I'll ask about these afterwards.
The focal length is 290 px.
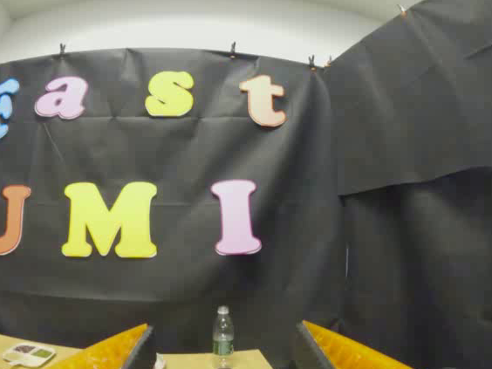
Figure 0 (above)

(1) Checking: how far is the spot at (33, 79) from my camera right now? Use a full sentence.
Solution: From the viewpoint of this photo, the spot at (33, 79) is 87.1 centimetres away.
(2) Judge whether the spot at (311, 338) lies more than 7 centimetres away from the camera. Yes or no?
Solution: Yes.
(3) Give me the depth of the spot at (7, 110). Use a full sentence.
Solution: Measured from the camera, the spot at (7, 110) is 81.6 centimetres away.
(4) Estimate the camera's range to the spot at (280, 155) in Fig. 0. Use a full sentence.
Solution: The image puts the spot at (280, 155) in Fig. 0 at a depth of 107.5 centimetres.
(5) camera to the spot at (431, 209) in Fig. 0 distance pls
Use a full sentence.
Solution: From where the picture was taken, the spot at (431, 209) in Fig. 0 is about 70.4 centimetres away.
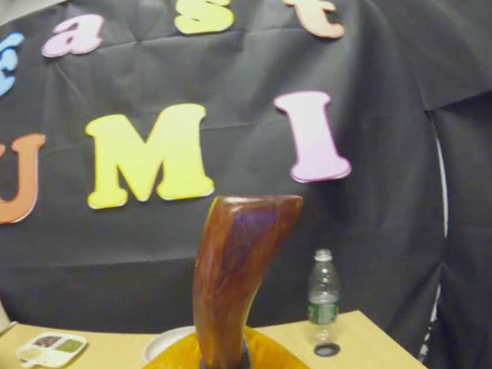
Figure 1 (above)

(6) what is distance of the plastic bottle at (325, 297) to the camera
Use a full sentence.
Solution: From where the picture was taken, the plastic bottle at (325, 297) is about 47.8 centimetres away.
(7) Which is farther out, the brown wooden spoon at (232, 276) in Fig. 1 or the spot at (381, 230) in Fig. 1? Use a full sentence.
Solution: Checking the brown wooden spoon at (232, 276) in Fig. 1 against the spot at (381, 230) in Fig. 1, the farther from the camera turns out to be the spot at (381, 230) in Fig. 1.
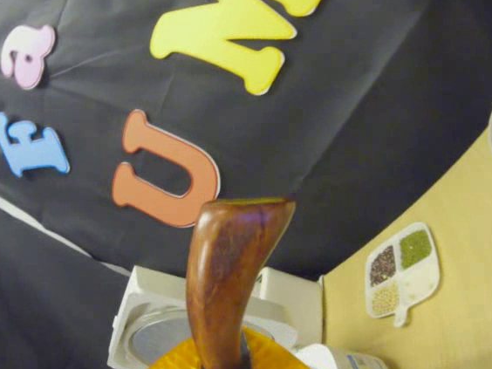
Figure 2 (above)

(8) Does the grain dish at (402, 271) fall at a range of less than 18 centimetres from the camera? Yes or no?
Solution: No.
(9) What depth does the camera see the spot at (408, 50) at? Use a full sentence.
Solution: Seen from the camera, the spot at (408, 50) lies at a depth of 39.0 centimetres.
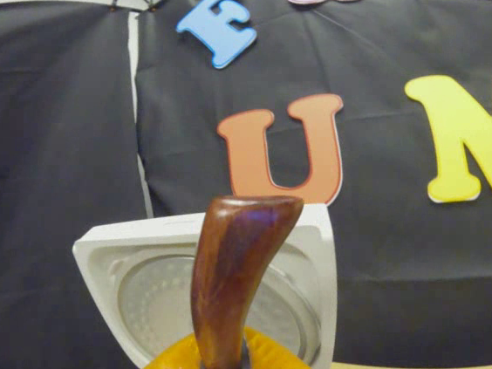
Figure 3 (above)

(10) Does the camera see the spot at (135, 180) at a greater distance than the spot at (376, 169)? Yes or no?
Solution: Yes.
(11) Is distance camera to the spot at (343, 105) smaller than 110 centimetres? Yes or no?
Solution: Yes.
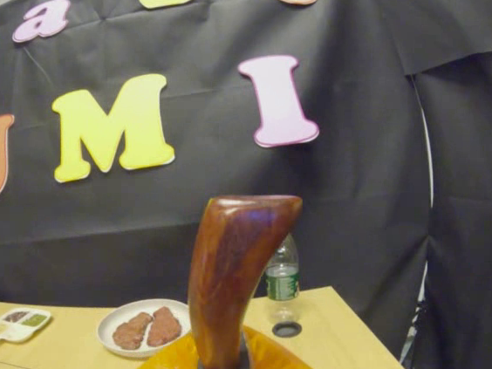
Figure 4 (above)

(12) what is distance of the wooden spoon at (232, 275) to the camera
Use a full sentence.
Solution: The wooden spoon at (232, 275) appears at a camera distance of 8.0 centimetres.
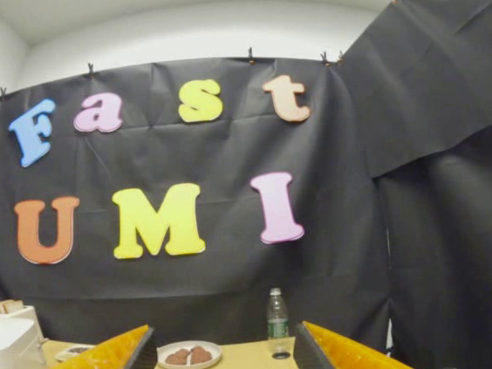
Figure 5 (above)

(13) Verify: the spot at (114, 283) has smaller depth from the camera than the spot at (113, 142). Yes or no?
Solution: Yes.
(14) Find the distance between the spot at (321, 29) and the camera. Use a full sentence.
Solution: From the viewpoint of this photo, the spot at (321, 29) is 156.3 centimetres away.
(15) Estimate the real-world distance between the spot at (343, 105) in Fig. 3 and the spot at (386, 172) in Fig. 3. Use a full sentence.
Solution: The real-world distance between the spot at (343, 105) in Fig. 3 and the spot at (386, 172) in Fig. 3 is approximately 17.5 centimetres.
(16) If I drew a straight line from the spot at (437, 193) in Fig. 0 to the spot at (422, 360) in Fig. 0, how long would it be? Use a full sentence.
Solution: The spot at (422, 360) in Fig. 0 lies at a distance from the spot at (437, 193) in Fig. 0 of about 58.3 centimetres.
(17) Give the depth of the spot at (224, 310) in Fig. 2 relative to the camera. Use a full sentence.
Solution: The spot at (224, 310) in Fig. 2 lies at roughly 8.0 centimetres from the camera.
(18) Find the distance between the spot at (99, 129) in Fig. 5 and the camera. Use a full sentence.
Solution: In camera coordinates, the spot at (99, 129) in Fig. 5 has a depth of 105.7 centimetres.
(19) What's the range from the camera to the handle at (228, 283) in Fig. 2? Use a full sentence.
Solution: The image puts the handle at (228, 283) in Fig. 2 at a depth of 7.9 centimetres.
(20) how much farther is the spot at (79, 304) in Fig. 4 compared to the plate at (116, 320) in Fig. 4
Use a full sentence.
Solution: The spot at (79, 304) in Fig. 4 sits deeper in the scene than the plate at (116, 320) in Fig. 4, by 16.7 centimetres.
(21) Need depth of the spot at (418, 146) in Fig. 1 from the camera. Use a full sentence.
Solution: Seen from the camera, the spot at (418, 146) in Fig. 1 lies at a depth of 77.8 centimetres.
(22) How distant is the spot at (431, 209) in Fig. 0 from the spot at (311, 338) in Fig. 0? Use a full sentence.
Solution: The vector from the spot at (311, 338) in Fig. 0 to the spot at (431, 209) in Fig. 0 has a length of 78.3 centimetres.
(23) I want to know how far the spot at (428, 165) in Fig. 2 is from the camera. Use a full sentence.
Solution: In camera coordinates, the spot at (428, 165) in Fig. 2 has a depth of 49.8 centimetres.
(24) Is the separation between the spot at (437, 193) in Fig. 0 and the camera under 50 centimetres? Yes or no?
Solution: No.
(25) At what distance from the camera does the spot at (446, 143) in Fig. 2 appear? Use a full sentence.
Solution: The distance between the camera and the spot at (446, 143) in Fig. 2 comes out to 46.2 centimetres.
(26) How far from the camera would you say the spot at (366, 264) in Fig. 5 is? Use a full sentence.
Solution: The camera sees the spot at (366, 264) in Fig. 5 at a depth of 100.9 centimetres.
